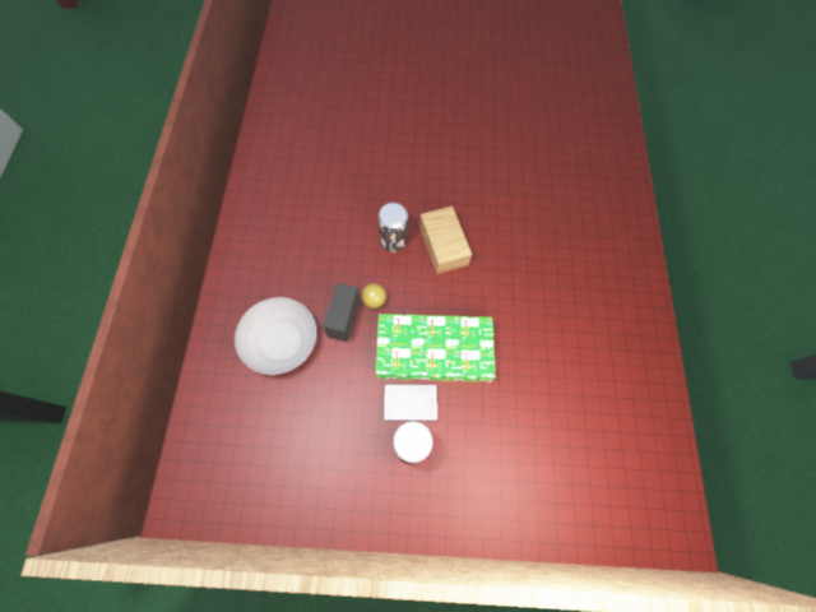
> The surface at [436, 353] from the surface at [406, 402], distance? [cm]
12
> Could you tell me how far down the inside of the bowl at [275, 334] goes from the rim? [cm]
5
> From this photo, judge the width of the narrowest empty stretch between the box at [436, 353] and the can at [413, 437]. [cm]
10
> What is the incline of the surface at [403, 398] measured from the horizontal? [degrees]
0
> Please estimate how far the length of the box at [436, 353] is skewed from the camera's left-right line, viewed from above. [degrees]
1
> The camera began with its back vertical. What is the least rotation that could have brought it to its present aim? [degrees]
68
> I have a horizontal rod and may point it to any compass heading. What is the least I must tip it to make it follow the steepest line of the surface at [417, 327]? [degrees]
0
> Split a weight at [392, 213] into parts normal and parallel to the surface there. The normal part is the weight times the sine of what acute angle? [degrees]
90
